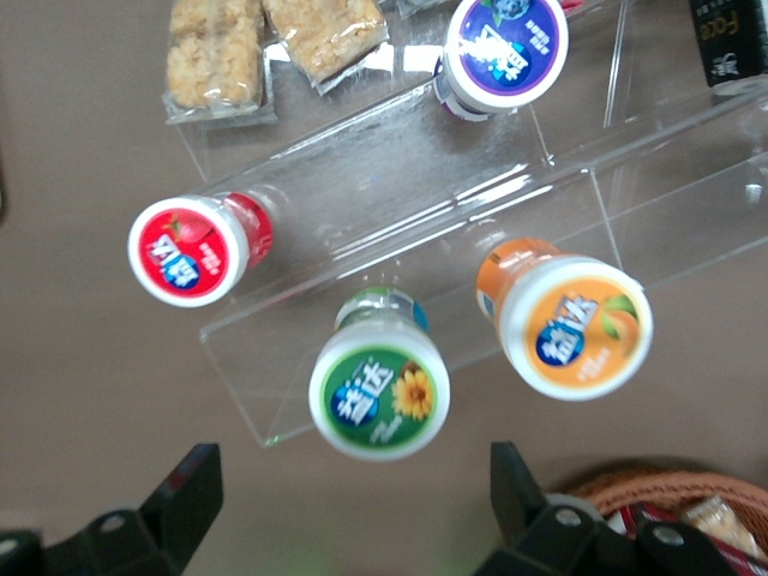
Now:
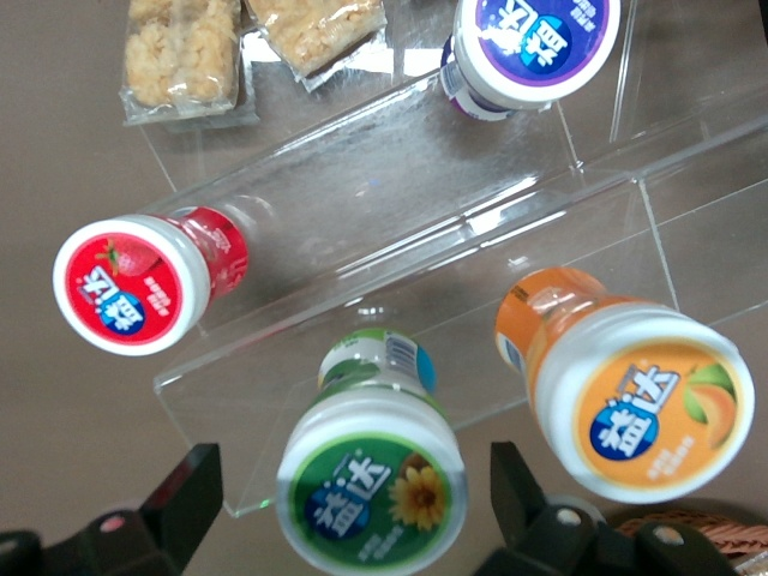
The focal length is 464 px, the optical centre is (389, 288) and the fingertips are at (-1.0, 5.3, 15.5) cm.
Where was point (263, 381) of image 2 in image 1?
[288, 332]
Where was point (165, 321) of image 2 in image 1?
[215, 278]
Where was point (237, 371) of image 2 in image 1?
[268, 323]
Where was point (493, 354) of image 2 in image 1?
[475, 310]
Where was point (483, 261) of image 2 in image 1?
[467, 234]
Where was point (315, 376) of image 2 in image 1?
[331, 326]
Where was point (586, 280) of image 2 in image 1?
[544, 245]
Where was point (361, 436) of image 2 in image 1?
[371, 348]
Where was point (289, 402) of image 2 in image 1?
[310, 349]
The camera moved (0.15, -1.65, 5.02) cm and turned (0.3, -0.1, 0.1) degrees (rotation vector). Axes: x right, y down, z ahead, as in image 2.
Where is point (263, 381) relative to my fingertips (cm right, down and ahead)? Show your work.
In image 1: (288, 332)
Lens distortion: small
Without the rotation = (288, 332) rotated by (-0.3, 0.1, -0.1) degrees = (289, 335)
Parallax in y = 335 - 381 = -46 px
Pixels from centre = 335 - 288 = 47 px
Depth = (focal length × move down - pixels from centre × move ahead) / parallax = (464 × (-1.65) - 47 × 5.02) / (-46) = (-765.6 - 235.94) / (-46) = -1001.54 / (-46) = 21.8 cm
Right of the camera = (x - centre x) × depth / focal length = (263 - 389) × 21.8 / 464 = -5.9 cm
Down from the camera = (y - centre y) × depth / focal length = (381 - 288) × 21.8 / 464 = 4.4 cm
From the fingertips = (right, down, depth) - fingertips = (-5.9, 4.4, 21.8) - (-1.0, 5.3, 15.5) = (-4.9, -0.9, 6.3) cm
Is that point where the fingertips would close? no
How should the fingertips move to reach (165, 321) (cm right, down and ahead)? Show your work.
In image 1: (215, 278)
Lens distortion: small
Without the rotation = (215, 278) rotated by (-0.3, 0.1, -0.1) degrees = (216, 281)
Parallax in x = 216 - 165 = 51 px
Pixels from centre = 216 - 389 = -173 px
Depth = (focal length × move right - pixels from centre × move ahead) / parallax = (464 × 0.15 - (-173) × 5.02) / 51 = (69.6 - (-868.46)) / 51 = 938.06 / 51 = 18.4 cm
Right of the camera = (x - centre x) × depth / focal length = (165 - 389) × 18.4 / 464 = -8.9 cm
Down from the camera = (y - centre y) × depth / focal length = (321 - 288) × 18.4 / 464 = 1.3 cm
From the fingertips = (right, down, depth) - fingertips = (-8.9, 1.3, 18.4) - (-1.0, 5.3, 15.5) = (-7.9, -4.0, 2.9) cm
Is that point where the fingertips would close? no
